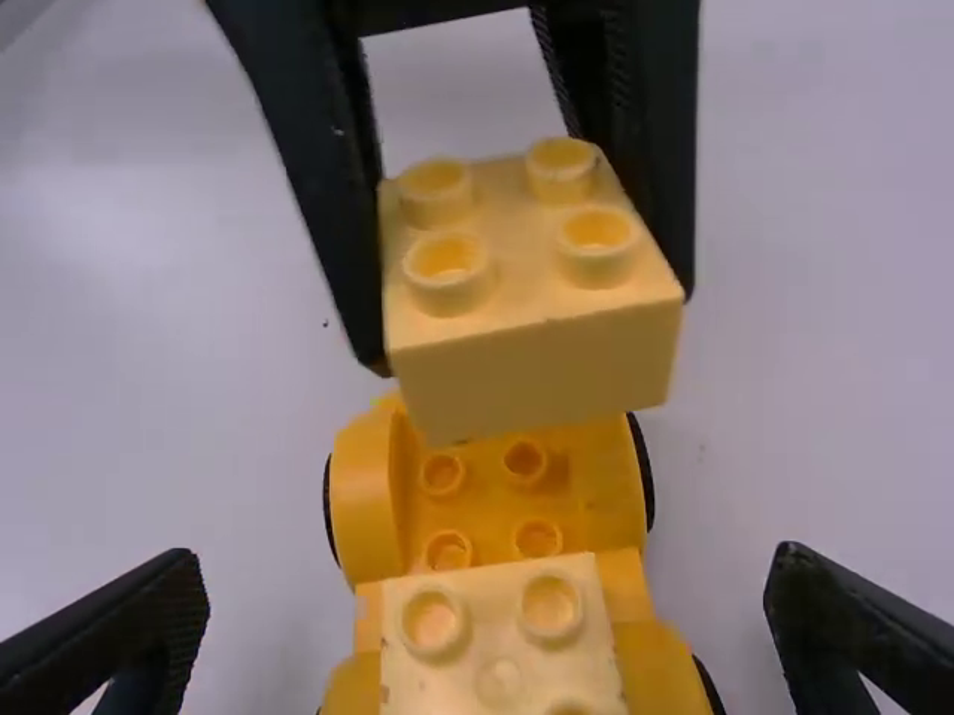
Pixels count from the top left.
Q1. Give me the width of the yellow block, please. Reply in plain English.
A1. 3.2 cm wide.

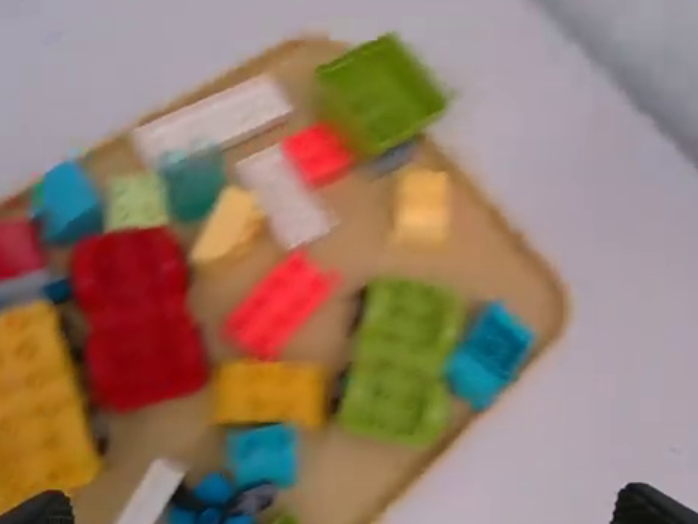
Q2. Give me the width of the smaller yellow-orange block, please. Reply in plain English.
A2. 3.2 cm wide.

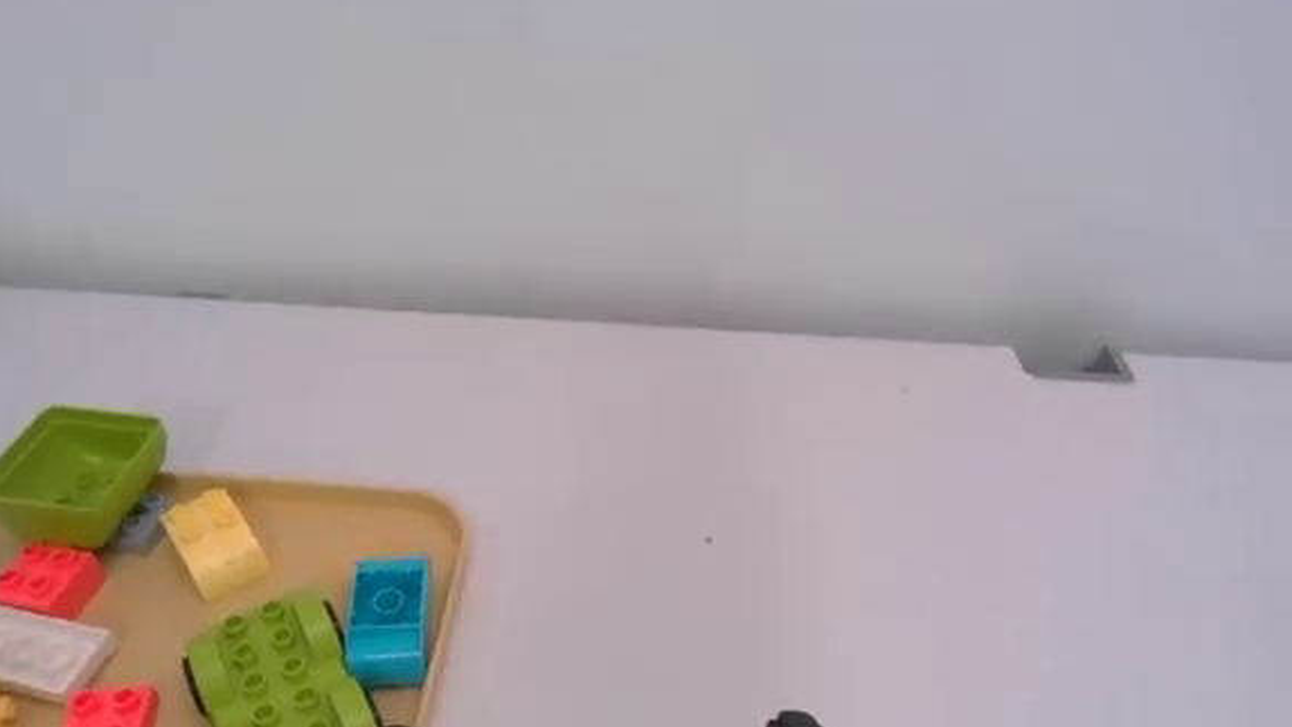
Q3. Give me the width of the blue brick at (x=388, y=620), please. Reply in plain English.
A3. 3.3 cm wide.

